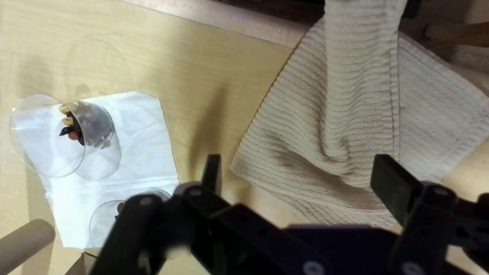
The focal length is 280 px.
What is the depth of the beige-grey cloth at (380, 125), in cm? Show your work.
True size: about 19.6 cm
Edges: (285, 65), (449, 170)
Size in the image = sqrt((449 - 285)^2 + (170 - 65)^2) = 195 px
Depth = focal length * true size / size in the image = 280 * 19.6 / 195 = 28.1 cm
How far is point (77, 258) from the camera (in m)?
0.414
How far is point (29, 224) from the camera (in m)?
0.390
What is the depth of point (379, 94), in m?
0.270
